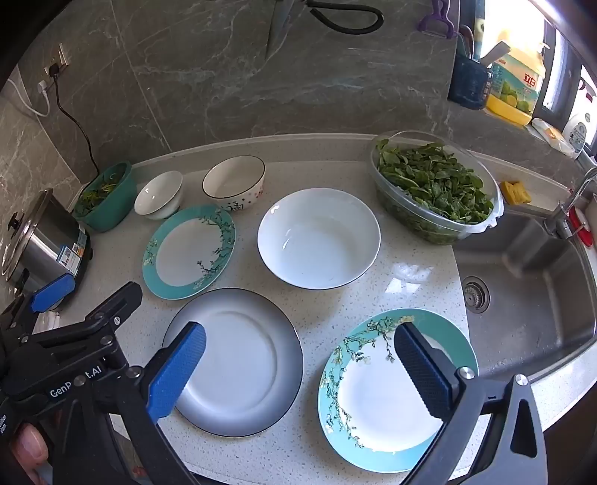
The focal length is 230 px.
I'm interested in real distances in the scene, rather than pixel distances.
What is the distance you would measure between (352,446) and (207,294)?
277mm

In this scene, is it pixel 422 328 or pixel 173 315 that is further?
pixel 173 315

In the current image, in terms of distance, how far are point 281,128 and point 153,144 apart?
310mm

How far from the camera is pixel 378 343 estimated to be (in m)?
0.255

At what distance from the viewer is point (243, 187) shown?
0.434 meters

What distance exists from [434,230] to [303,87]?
328mm

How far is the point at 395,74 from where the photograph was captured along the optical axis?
0.288m

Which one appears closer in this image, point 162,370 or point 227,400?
point 162,370

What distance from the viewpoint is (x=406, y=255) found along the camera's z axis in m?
0.321

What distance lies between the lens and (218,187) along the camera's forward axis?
0.404 metres

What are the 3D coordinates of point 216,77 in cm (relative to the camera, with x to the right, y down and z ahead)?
(-14.9, -31.7, 29.9)

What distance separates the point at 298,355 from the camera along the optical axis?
0.260 metres

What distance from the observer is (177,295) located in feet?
1.032

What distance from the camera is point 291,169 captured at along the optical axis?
45.4cm

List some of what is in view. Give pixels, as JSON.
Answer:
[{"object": "sink", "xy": [529, 298]}]

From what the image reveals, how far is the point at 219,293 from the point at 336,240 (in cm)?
19.1

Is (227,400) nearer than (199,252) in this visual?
Yes

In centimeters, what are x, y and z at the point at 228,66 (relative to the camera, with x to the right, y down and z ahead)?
(-12.2, -32.6, 28.3)
